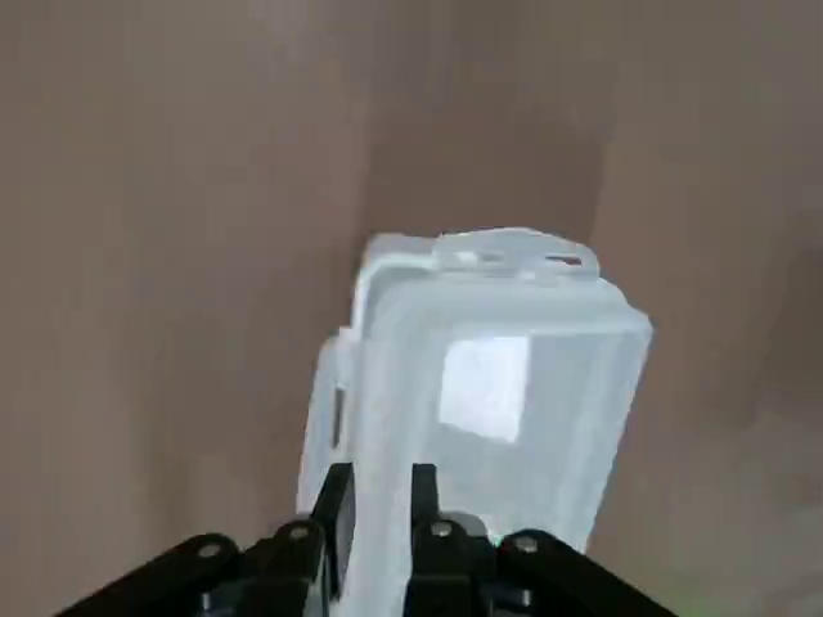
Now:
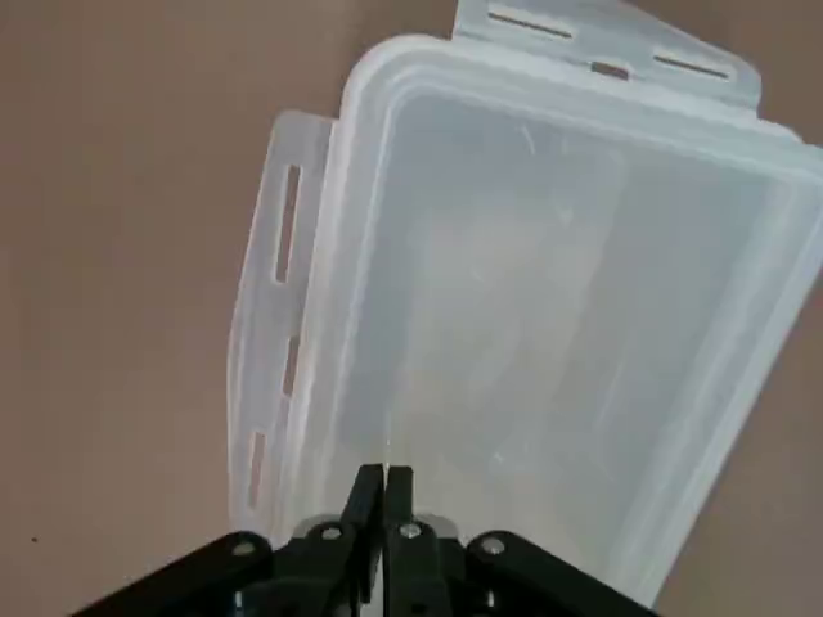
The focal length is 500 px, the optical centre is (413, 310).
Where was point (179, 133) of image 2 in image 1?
[220, 266]
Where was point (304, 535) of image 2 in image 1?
on the gripper
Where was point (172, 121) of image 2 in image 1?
[215, 259]
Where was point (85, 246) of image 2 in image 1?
[152, 348]
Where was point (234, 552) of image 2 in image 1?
on the gripper
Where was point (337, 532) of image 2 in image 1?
on the gripper
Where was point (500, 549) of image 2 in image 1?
on the gripper
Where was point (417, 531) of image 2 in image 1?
on the gripper
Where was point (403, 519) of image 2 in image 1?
on the gripper
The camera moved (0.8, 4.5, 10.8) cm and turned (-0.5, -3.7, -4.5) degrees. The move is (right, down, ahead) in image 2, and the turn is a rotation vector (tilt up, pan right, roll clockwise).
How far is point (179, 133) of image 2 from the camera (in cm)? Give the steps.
Match in image 1: (220, 266)
Lens distortion: small
Without the rotation = (220, 266) rotated by (0.5, 3.7, 4.5) degrees = (260, 249)
Shift in y = 249 - 133 = 116 px
Pixels from centre = 249 - 310 = -61 px
Depth = (focal length × move down - pixels from centre × move ahead) / shift = (500 × 4.5 - (-61) × 10.8) / 116 = (2250 - (-658.8)) / 116 = 2908.8 / 116 = 25.1 cm
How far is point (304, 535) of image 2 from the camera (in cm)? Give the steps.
Match in image 1: it moves with the camera, so can't triangulate
Depth by eye ≈ 10.8 cm
